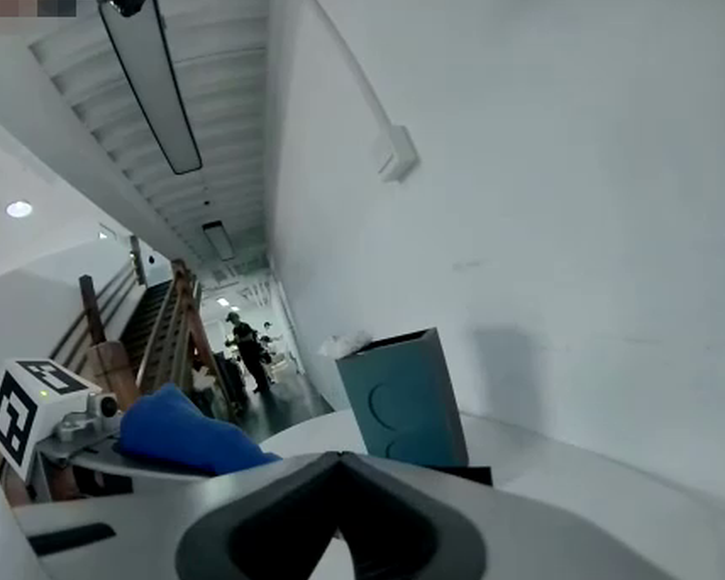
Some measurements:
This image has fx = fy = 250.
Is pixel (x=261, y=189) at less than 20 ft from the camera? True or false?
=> true
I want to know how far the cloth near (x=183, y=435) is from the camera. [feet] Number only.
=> 0.4
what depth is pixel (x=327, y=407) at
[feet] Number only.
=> 9.0
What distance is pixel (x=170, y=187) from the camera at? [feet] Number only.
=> 6.2
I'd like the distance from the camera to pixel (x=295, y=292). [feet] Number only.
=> 7.7
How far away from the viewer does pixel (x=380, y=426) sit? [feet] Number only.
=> 1.1
